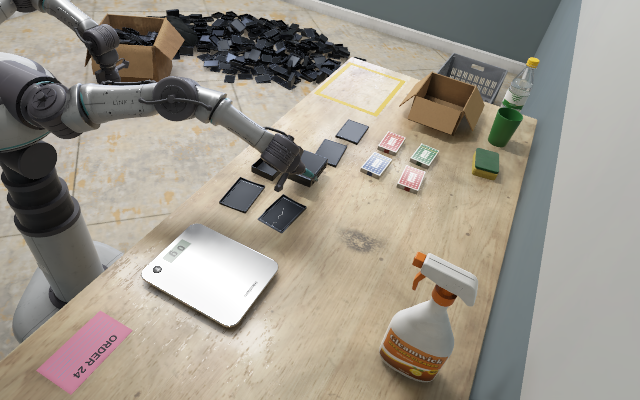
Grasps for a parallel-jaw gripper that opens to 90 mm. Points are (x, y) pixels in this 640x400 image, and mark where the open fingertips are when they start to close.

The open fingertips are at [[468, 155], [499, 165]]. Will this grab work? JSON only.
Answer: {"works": true}

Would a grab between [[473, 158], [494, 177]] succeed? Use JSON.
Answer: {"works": false, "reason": "too_narrow"}

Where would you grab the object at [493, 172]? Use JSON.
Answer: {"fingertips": [[470, 160], [498, 176]]}

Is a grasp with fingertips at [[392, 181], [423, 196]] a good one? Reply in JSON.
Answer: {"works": true}

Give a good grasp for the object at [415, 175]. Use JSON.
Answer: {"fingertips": [[397, 175], [424, 186]]}

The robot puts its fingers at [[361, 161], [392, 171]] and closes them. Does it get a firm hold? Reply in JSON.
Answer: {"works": true}

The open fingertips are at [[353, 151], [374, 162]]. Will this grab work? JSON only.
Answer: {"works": false, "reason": "finger_hits_object"}

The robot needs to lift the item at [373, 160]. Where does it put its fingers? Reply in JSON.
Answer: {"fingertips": [[363, 161], [389, 172]]}

